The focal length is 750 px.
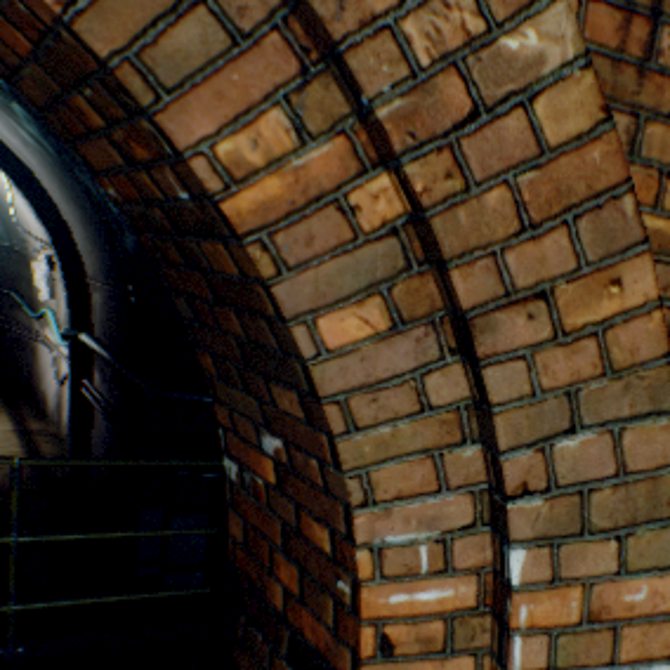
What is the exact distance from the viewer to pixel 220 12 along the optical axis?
141cm

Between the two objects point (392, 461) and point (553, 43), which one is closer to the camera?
point (553, 43)

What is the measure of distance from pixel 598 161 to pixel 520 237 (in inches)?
7.9

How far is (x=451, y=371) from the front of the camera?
1.54m

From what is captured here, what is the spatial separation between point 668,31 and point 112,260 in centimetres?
621

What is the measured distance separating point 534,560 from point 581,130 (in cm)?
84

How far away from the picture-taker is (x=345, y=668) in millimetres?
1669

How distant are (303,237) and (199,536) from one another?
5239mm

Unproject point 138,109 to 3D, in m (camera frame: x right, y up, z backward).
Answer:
(-0.31, 0.37, -1.45)

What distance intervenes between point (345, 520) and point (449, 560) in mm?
243

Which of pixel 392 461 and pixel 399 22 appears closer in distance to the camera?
pixel 399 22

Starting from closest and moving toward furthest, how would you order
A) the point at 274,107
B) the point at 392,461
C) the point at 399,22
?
the point at 399,22 → the point at 274,107 → the point at 392,461

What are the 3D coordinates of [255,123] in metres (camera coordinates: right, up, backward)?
(-0.12, 0.35, -1.44)

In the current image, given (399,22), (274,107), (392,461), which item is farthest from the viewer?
(392,461)

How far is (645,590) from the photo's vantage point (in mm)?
1492

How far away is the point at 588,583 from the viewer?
4.87 ft

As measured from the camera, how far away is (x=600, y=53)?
5.05 feet

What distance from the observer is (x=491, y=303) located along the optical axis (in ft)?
4.63

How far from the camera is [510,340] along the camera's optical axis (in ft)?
4.67

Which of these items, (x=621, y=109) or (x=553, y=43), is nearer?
(x=553, y=43)

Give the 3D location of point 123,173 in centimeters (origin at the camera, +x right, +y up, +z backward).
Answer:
(-44, 34, -186)

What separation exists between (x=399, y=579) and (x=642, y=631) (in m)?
0.55

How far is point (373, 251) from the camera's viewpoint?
1498 mm
